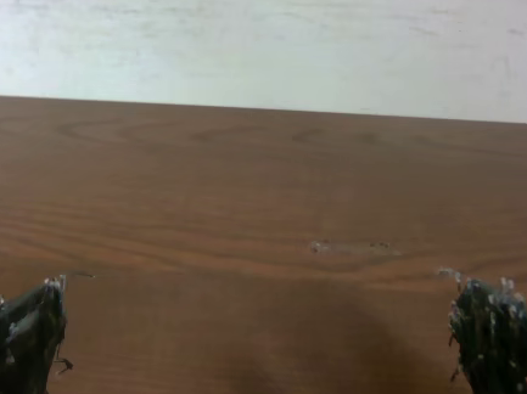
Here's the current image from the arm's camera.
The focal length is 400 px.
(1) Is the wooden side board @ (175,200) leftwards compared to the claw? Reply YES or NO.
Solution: YES
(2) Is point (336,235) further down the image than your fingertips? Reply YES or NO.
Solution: NO.
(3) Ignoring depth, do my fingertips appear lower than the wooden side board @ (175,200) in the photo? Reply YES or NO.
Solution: YES.
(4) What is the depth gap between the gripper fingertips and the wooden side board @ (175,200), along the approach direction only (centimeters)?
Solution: Still 29.6 cm.
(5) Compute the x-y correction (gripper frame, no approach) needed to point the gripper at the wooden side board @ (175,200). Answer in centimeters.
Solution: The gripper should go 7.9 cm to the left and 11.9 cm down.
